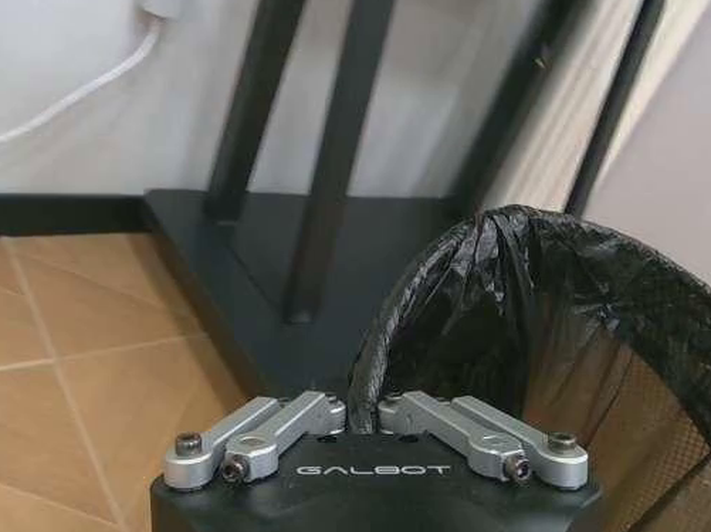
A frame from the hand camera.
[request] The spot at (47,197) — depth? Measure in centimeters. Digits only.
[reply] 70
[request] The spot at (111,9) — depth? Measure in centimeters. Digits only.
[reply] 63
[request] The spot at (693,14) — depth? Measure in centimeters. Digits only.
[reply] 116
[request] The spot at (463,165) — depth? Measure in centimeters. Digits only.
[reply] 125
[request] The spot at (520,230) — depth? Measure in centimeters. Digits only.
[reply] 24
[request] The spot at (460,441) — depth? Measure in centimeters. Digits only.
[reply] 14
